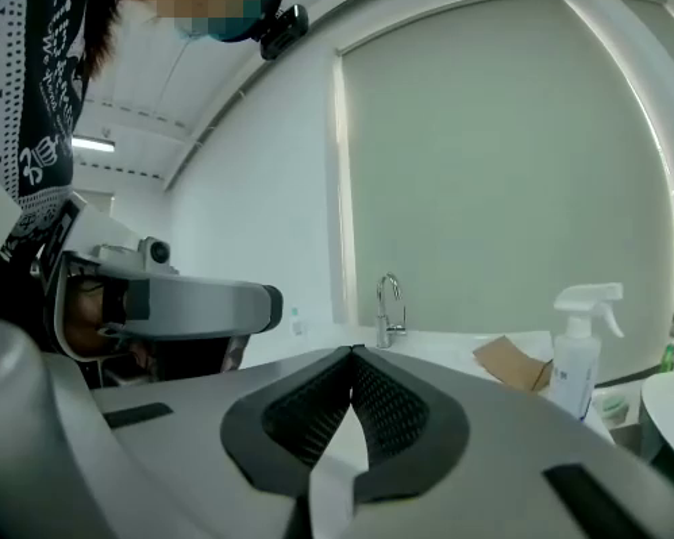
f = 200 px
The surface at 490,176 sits 57.5 centimeters from the camera.
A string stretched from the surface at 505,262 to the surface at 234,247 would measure 156.1 centimeters.
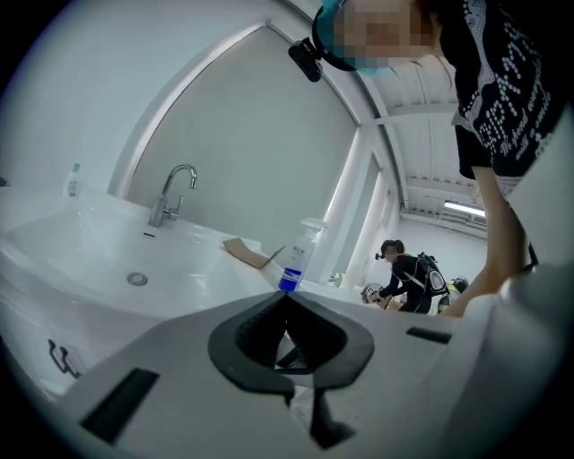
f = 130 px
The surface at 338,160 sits 125.8 centimeters from the camera.
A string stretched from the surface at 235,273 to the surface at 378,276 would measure 301.6 centimeters.
